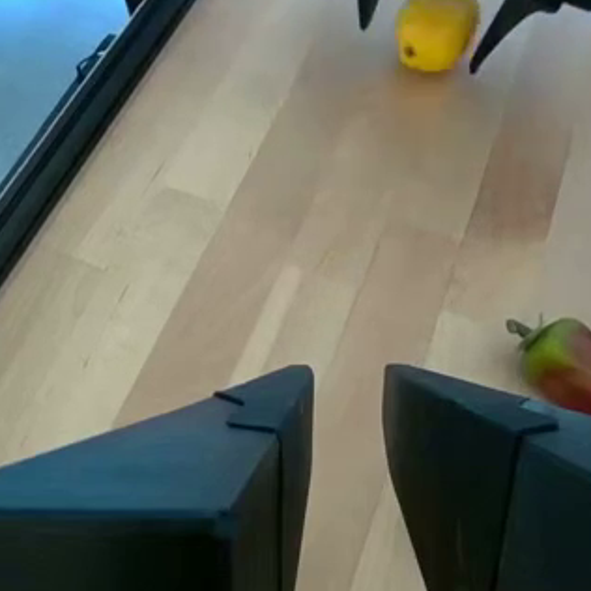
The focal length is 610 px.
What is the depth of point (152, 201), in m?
0.389
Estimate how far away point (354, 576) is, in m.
0.289
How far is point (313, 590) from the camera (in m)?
0.286
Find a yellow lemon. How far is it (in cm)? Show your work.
Position in the image: (442, 12)
Edge pixels: (397, 28), (475, 28)
Span in pixels = 475 - 397 = 78 px
True span ≈ 5.3 cm
Depth = focal length * true span / span in pixels = 610 * 5.3 / 78 = 41.4 cm
